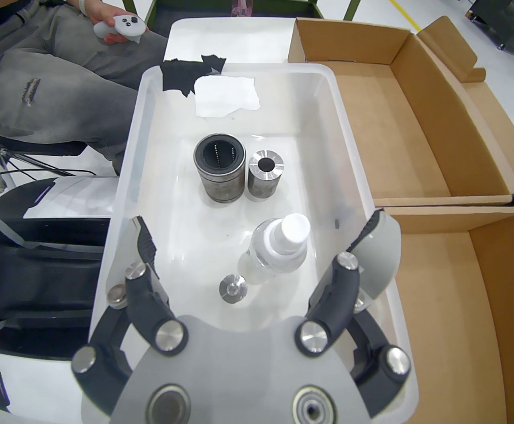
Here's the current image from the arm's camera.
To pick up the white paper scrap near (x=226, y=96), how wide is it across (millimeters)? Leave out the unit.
46
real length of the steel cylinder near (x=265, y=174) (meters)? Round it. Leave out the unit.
0.06
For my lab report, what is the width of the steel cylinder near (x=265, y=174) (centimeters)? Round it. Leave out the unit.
4
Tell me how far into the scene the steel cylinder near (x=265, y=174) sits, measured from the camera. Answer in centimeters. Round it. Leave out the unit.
20
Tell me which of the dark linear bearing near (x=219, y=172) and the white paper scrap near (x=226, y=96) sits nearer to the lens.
dark linear bearing
